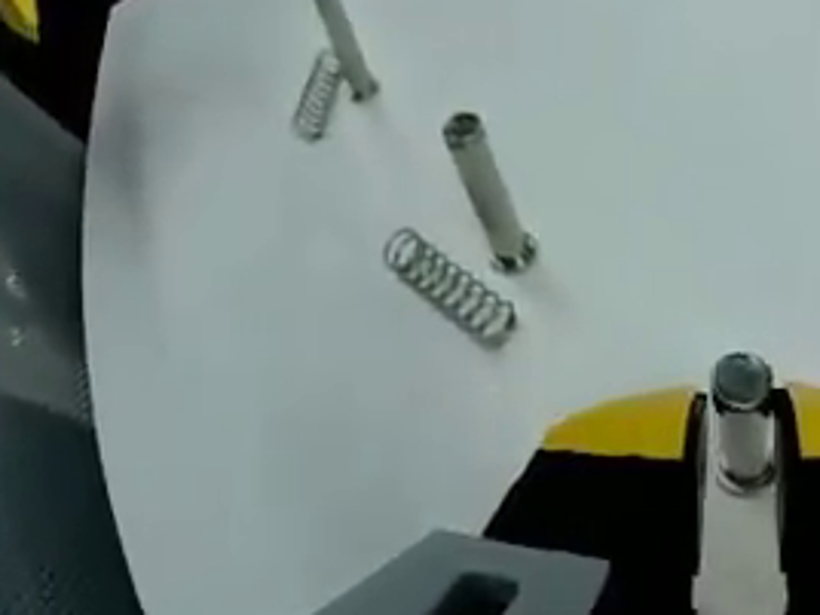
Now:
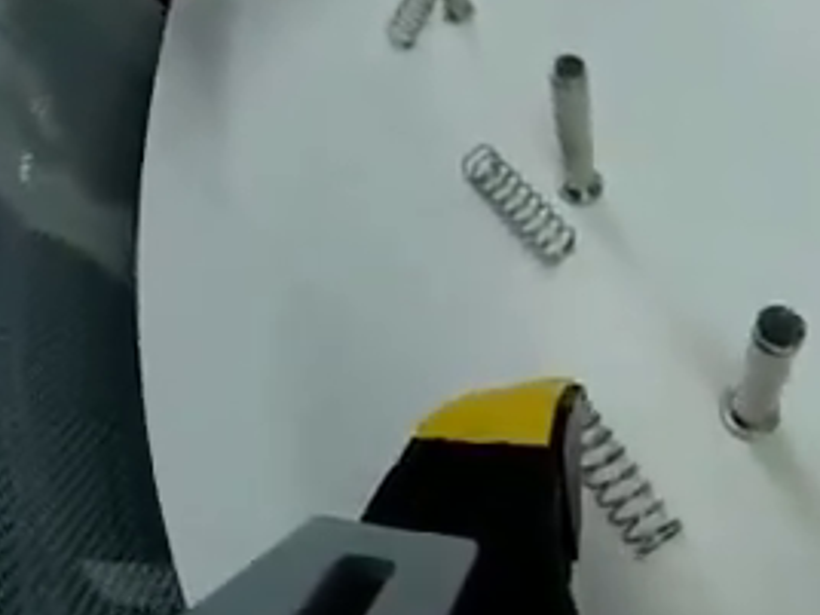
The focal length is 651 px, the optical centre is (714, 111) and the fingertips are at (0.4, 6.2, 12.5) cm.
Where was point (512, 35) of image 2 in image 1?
[416, 106]
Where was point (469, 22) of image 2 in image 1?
[376, 100]
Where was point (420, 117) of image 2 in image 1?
[339, 212]
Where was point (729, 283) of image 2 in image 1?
[688, 328]
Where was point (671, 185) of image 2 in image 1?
[607, 232]
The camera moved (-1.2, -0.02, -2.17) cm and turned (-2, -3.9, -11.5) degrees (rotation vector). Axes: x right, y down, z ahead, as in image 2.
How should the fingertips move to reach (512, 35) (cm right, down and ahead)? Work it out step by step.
Match in image 1: (416, 106)
Lens distortion: too large to triangulate
Depth by eye ≈ 29.6 cm
Right of the camera ≈ -9.6 cm
Down from the camera ≈ -3.6 cm
From the fingertips = (right, down, depth) − fingertips = (-9.6, -3.6, 29.6) − (0.4, 6.2, 12.5) = (-10.0, -9.8, 17.1) cm
Is that point where the fingertips would close? no
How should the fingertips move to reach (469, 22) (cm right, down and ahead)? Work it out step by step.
Match in image 1: (376, 100)
Lens distortion: too large to triangulate
Depth by eye ≈ 30.0 cm
Right of the camera ≈ -12.0 cm
Down from the camera ≈ -4.3 cm
From the fingertips = (right, down, depth) − fingertips = (-12.0, -4.3, 30.0) − (0.4, 6.2, 12.5) = (-12.4, -10.5, 17.5) cm
Is that point where the fingertips would close? no
